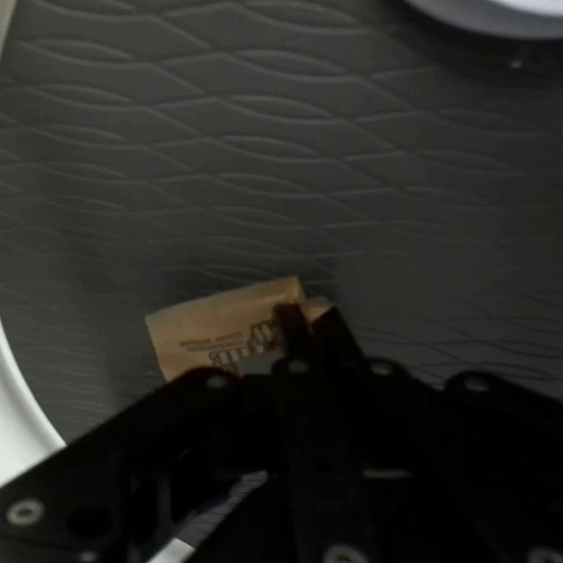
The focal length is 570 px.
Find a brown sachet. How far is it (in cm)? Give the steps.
Pixel: (204, 328)
Edges: (155, 355), (329, 310)
Span in pixels = sqrt((329 - 155)^2 + (355 - 310)^2) = 180 px
Actual span ≈ 5.2 cm
Depth = focal length * actual span / span in pixels = 570 * 5.2 / 180 = 16.5 cm
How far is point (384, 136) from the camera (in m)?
0.13
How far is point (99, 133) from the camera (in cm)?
14.2
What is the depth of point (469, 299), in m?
0.16
